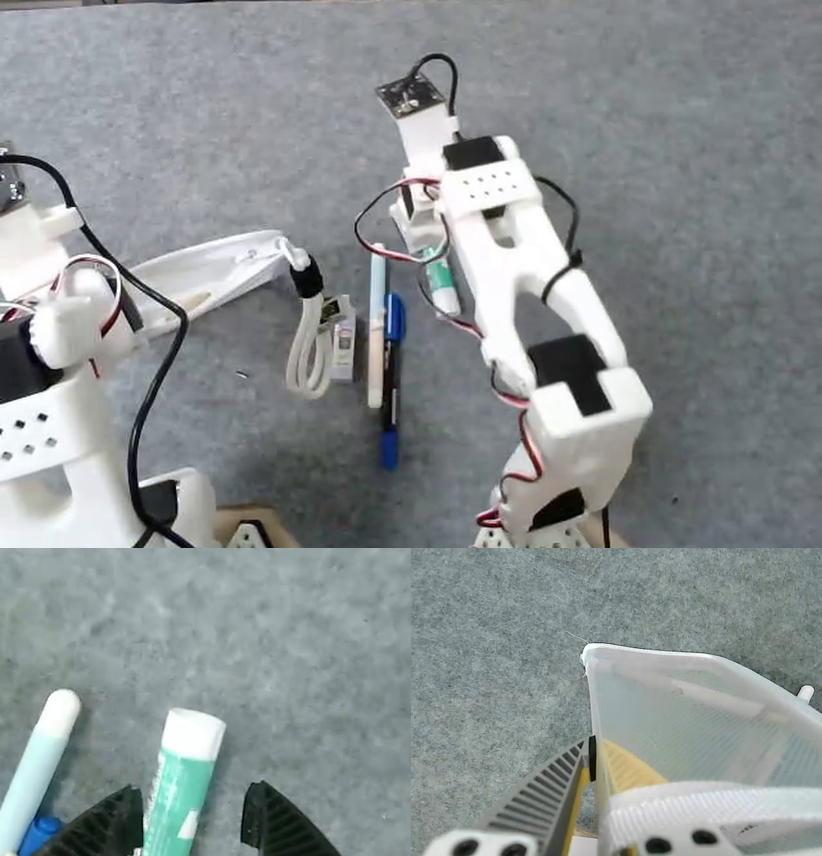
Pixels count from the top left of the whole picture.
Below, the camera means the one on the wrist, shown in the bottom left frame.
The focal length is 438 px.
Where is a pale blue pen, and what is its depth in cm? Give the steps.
Pixel: (26, 786)
Endpoints: (2, 804), (33, 817)
Span in pixels = sqrt((33 - 2)**2 + (817 - 804)**2) = 34 px
Real span ~ 1.1 cm
Distance = focal length * real span / span in pixels = 438 * 1.1 / 34 = 14.2 cm
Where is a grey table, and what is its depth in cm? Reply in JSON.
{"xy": [336, 631], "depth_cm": 14.6}
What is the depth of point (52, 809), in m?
0.16
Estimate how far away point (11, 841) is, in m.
0.15
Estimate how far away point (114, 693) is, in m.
0.15
